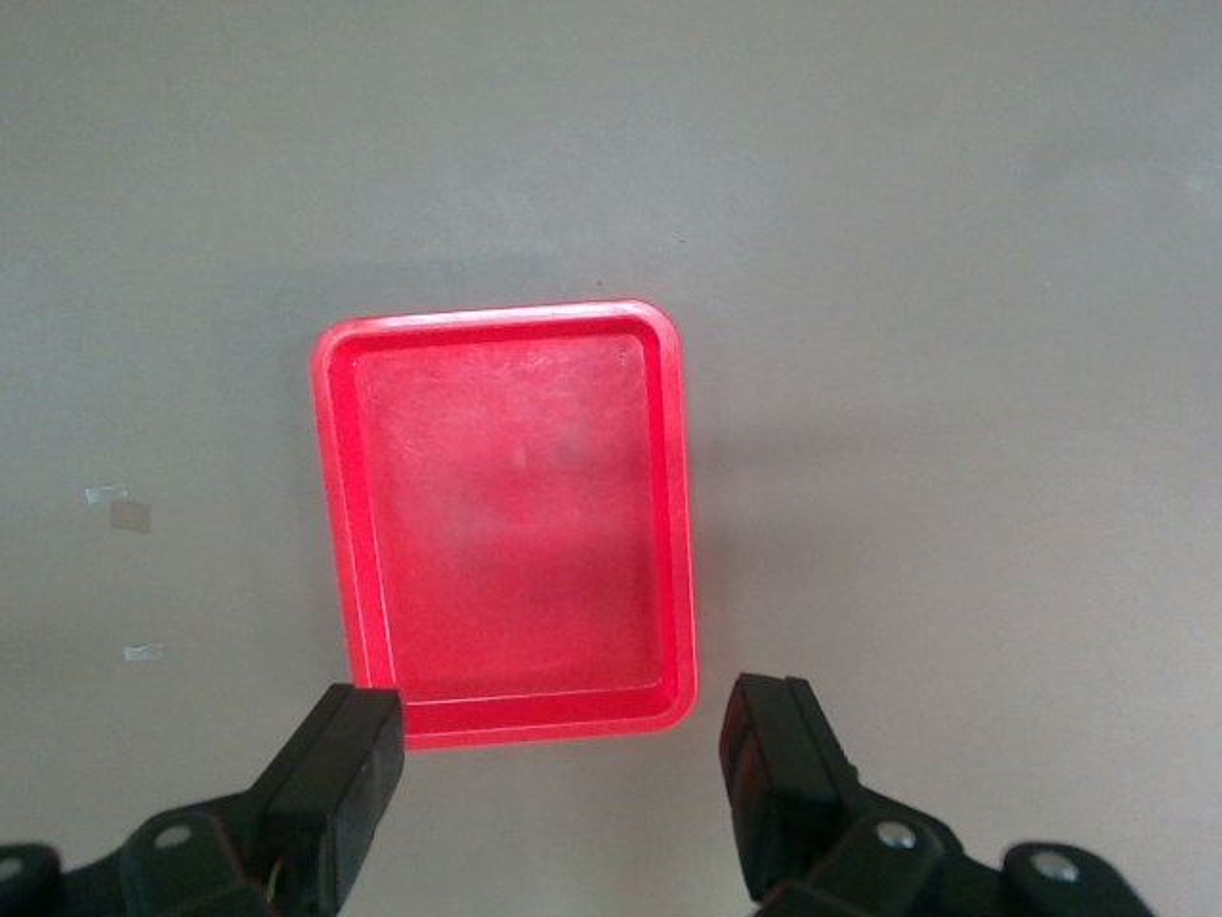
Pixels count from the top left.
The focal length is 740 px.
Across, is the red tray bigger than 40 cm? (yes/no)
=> no
